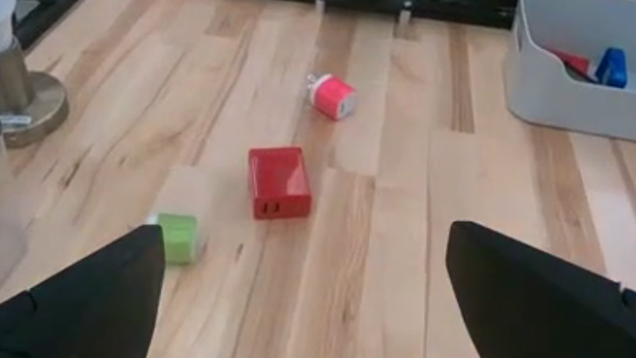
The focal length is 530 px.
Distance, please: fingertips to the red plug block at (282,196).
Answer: around 0.310 m
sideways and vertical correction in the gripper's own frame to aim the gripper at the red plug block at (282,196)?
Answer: right: 0.002 m / down: 0.118 m
